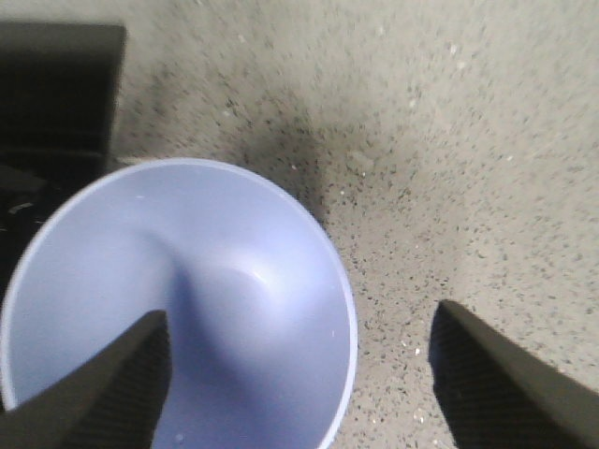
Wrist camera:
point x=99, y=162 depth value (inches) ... 11
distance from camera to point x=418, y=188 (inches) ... 10
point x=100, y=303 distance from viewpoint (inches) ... 9
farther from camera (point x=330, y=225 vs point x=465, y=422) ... point x=330, y=225
